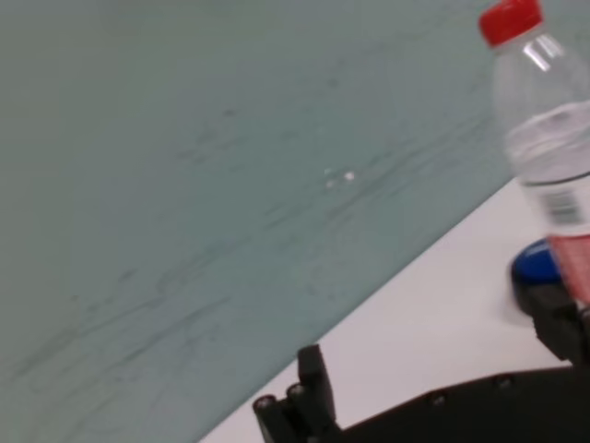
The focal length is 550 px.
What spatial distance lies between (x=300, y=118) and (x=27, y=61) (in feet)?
0.822

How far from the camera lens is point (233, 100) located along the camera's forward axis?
0.531m

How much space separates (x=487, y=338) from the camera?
437mm

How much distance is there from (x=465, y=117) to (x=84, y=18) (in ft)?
1.437

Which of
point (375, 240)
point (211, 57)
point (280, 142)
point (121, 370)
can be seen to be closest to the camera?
point (121, 370)

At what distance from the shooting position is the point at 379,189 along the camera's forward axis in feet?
2.022

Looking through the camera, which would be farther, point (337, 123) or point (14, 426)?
point (337, 123)

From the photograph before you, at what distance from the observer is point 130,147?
0.483 metres

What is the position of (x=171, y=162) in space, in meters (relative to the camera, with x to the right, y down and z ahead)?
(-0.118, -0.062, 0.501)

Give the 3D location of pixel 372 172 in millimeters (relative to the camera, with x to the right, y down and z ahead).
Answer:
(78, -66, 612)

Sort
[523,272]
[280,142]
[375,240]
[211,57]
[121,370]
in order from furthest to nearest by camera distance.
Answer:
[375,240], [280,142], [211,57], [121,370], [523,272]

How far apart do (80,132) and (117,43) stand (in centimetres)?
8.3

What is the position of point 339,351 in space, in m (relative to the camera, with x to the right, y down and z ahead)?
(0.036, 0.114, 0.529)

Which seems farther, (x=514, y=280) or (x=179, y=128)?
(x=179, y=128)

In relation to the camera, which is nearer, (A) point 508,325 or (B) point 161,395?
(A) point 508,325

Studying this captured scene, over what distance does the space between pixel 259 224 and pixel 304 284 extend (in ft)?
0.263

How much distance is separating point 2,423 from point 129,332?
11.5cm

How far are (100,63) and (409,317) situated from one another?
354 millimetres

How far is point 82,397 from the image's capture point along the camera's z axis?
0.464 metres

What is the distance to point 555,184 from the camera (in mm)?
318

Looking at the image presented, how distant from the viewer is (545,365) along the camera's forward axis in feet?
1.240

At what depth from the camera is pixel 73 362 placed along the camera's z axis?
1.513 ft

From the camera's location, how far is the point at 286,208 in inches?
22.01
